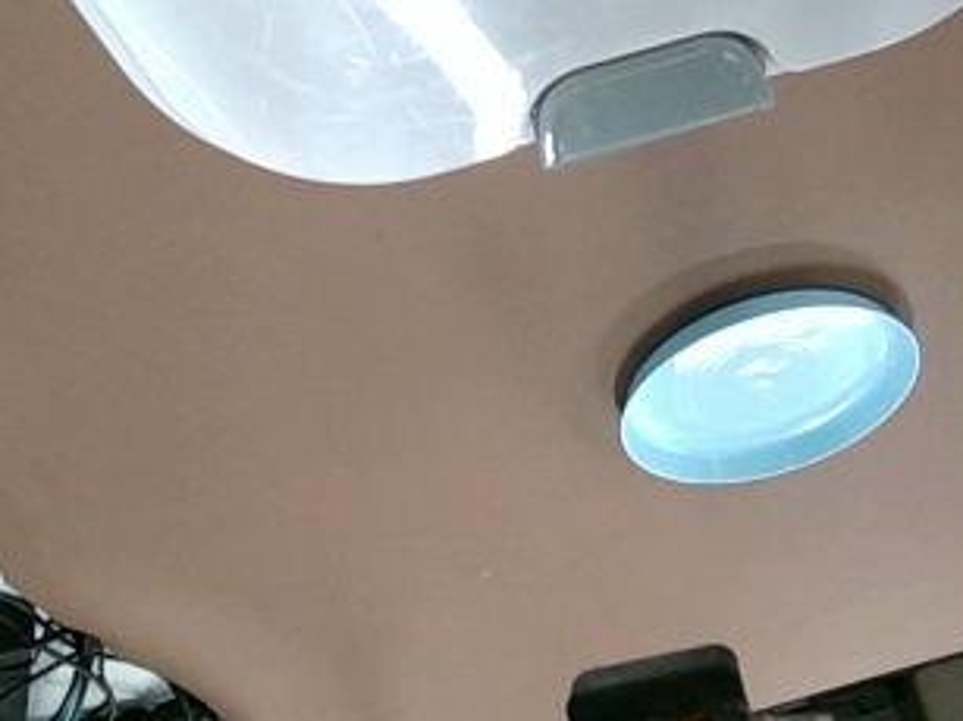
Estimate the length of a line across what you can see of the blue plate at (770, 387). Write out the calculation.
True size ≈ 18.1 cm
Edges: (623, 421), (918, 347)
Apparent size = √((918 - 623)² + (421 - 347)²) = 304 px
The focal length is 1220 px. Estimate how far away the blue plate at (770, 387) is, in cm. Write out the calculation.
Distance = focal length · true size / apparent size = 1220 · 18.1 / 304 = 72.6 cm
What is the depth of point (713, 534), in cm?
90.5
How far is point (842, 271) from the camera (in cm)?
66.6
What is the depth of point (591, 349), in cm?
67.4
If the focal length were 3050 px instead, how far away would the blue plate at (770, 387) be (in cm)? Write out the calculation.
Distance = focal length · true size / apparent size = 3050 · 18.1 / 304 = 181.6 cm
